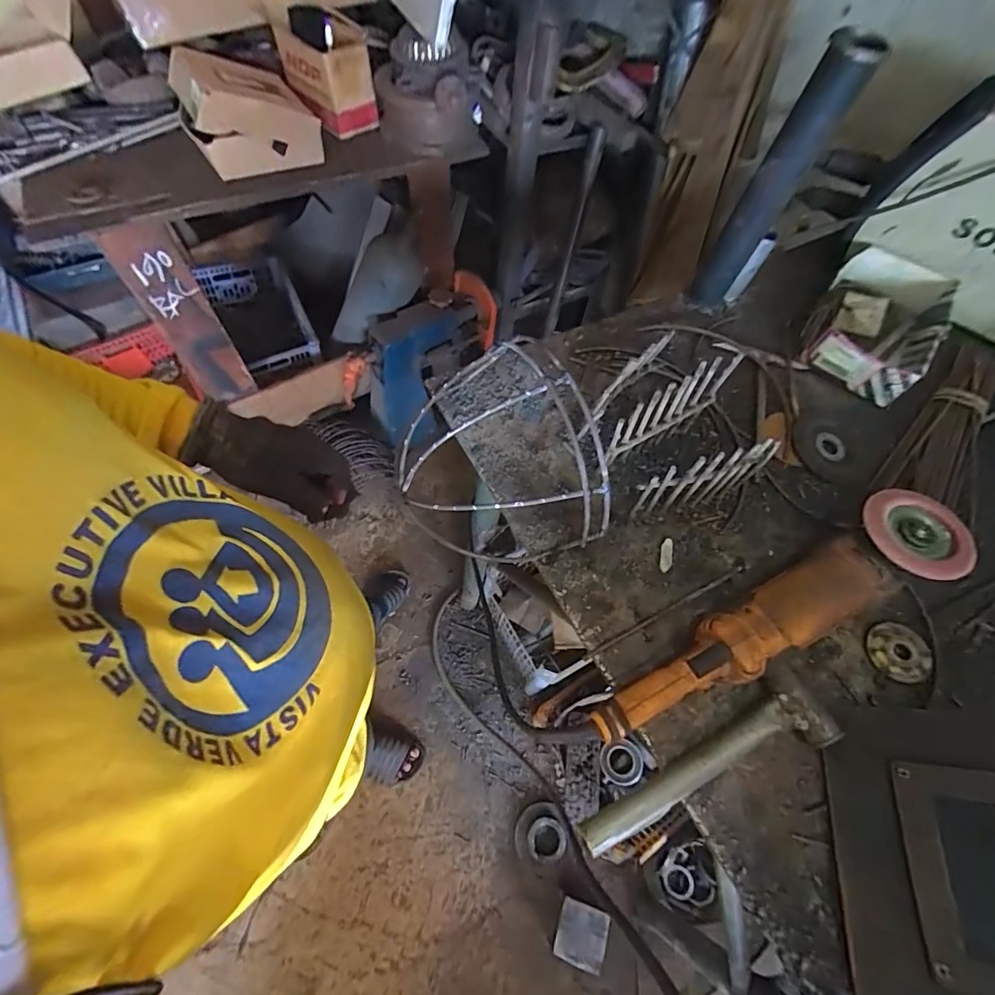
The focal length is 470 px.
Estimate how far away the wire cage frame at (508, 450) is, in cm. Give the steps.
Endpoints: (529, 340), (529, 562)
True size ≈ 21.7 cm
Size in the image = 562 - 340 = 222 px
Depth = focal length · true size / size in the image = 470 · 21.7 / 222 = 45.9 cm
